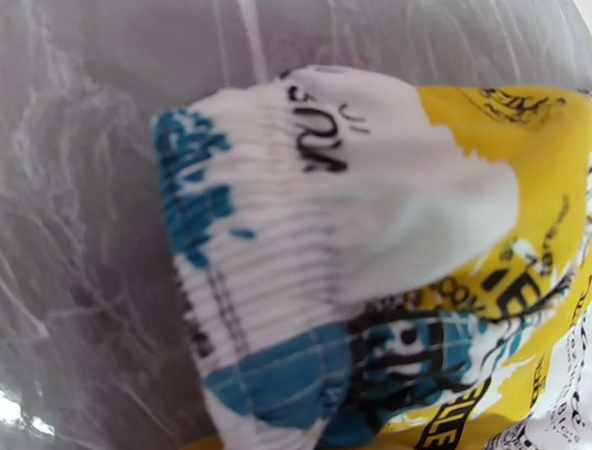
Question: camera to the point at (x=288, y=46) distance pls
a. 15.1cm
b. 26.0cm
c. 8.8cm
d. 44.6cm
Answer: c. 8.8cm

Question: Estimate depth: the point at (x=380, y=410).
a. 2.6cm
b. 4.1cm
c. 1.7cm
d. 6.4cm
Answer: d. 6.4cm

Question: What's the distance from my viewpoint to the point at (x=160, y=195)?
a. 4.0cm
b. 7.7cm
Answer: b. 7.7cm

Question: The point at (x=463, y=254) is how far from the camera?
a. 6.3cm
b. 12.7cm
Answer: a. 6.3cm

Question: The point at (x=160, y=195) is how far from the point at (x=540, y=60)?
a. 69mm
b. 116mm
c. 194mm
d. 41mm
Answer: c. 194mm

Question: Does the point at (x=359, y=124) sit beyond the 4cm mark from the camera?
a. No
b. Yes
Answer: b. Yes

